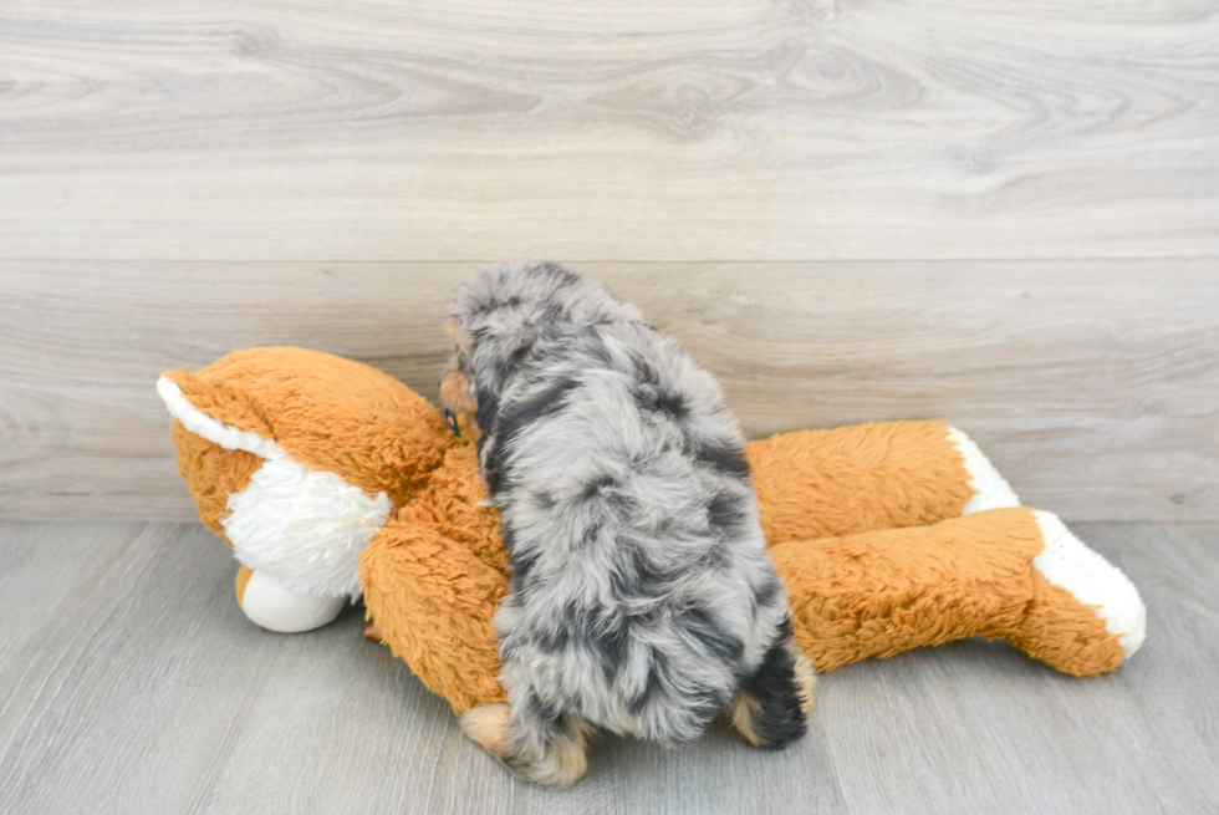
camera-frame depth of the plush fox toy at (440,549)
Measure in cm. 63.1
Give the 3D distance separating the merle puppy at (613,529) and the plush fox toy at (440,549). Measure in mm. 124
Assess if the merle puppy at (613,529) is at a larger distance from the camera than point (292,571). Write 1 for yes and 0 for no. 0
